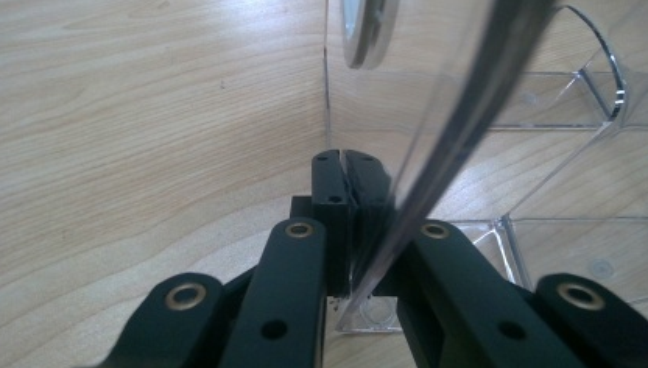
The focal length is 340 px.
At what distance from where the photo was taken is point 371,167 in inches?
4.05

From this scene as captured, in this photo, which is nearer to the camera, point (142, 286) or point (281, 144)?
point (142, 286)

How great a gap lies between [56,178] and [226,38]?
12.4 cm

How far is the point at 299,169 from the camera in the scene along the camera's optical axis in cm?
17.0

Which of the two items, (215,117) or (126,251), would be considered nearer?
(126,251)

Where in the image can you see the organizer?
(464, 114)

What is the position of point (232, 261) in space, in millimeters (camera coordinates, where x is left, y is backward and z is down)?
(39, -146, 33)

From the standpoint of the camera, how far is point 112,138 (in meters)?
0.175

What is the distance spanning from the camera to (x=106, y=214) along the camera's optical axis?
0.505 feet

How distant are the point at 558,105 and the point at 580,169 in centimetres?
4.5

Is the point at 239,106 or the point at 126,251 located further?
the point at 239,106

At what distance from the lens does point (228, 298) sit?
63 mm

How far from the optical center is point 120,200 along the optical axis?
0.158 meters

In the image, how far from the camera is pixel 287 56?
209 mm

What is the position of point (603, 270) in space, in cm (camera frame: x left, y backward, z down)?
(-12.5, -14.9, 3.9)

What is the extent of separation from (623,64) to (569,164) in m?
0.101

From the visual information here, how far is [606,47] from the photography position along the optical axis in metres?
0.225

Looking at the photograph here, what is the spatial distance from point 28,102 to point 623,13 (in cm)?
39.2
